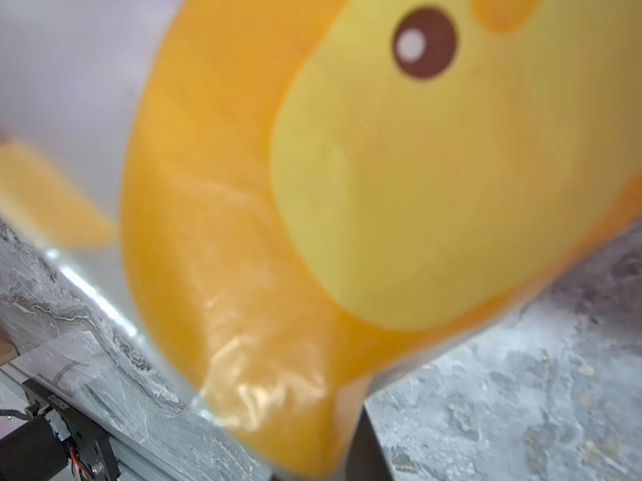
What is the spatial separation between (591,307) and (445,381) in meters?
0.06

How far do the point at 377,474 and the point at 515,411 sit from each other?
0.248 ft

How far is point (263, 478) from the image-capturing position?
0.24m

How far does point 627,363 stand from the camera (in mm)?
102

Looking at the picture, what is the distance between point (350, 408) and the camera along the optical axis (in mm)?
68

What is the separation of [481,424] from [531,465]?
0.71 inches

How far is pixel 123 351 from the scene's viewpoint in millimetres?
295

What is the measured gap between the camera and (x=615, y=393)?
0.349 ft

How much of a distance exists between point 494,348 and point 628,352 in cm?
3.4

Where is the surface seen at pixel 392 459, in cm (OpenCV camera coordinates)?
(3.1, 8.7, 16.6)

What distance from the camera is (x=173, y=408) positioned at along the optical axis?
0.28 metres

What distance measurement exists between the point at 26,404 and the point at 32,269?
0.997ft

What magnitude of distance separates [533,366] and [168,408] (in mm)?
254

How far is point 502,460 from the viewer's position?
0.444 feet

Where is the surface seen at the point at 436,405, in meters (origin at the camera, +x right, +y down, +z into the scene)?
(0.043, 0.057, 0.143)

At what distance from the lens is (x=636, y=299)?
9.5cm

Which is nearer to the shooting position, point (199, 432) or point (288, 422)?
point (288, 422)

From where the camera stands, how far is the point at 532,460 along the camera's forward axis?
129 millimetres

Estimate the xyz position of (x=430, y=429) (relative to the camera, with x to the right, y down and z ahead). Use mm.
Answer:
(43, 68, 149)
